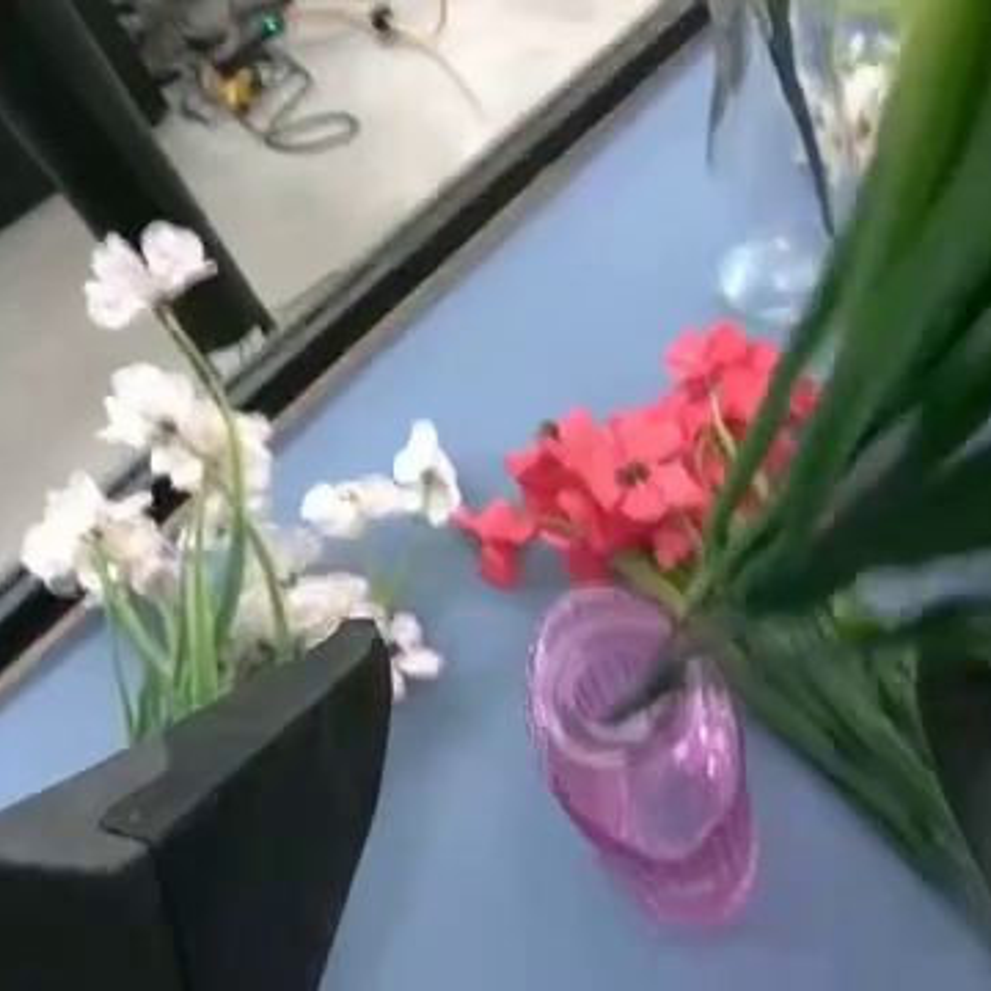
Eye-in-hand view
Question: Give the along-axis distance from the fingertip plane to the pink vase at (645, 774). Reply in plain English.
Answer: About 53 millimetres.

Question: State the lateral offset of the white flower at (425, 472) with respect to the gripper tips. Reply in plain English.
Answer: Maybe 66 millimetres to the left.

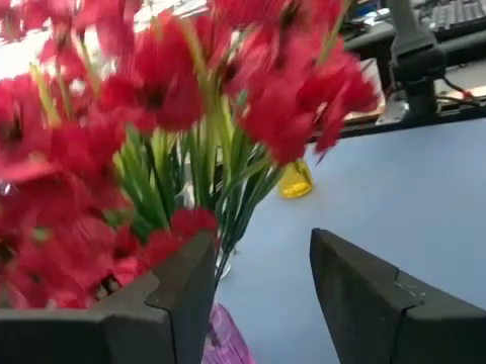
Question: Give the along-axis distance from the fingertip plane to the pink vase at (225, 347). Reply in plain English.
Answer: About 131 millimetres.

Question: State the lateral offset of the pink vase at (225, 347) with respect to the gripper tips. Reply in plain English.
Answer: Maybe 18 millimetres to the left.

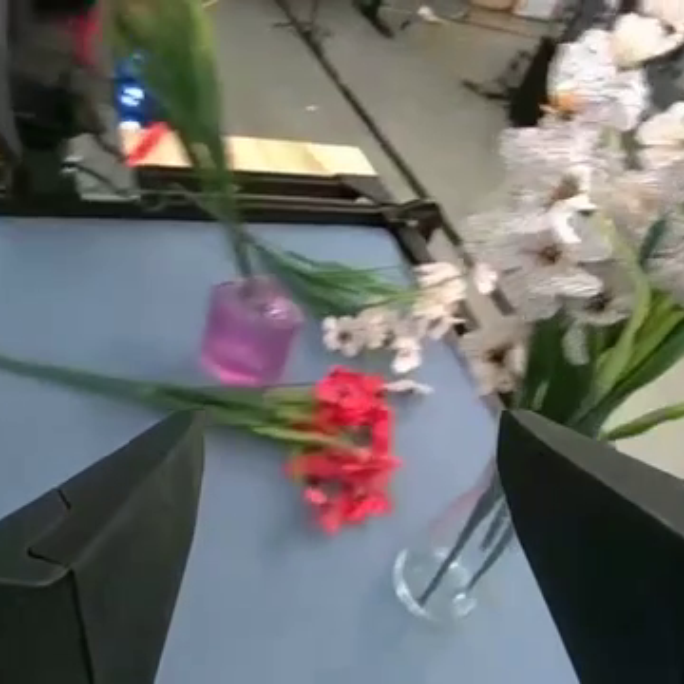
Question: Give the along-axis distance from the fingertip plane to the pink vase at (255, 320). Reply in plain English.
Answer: About 323 millimetres.

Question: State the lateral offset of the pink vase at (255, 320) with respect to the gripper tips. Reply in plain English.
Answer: Maybe 49 millimetres to the left.

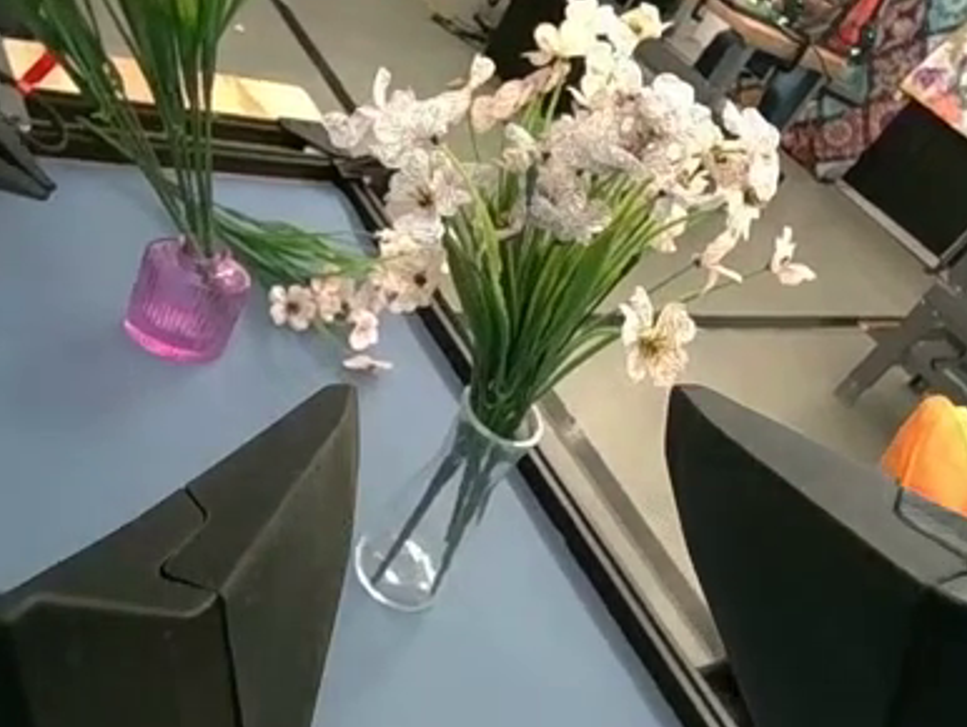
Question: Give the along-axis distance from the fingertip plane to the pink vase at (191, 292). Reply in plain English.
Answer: About 385 millimetres.

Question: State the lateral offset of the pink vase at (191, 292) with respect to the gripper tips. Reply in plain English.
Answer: Maybe 180 millimetres to the left.

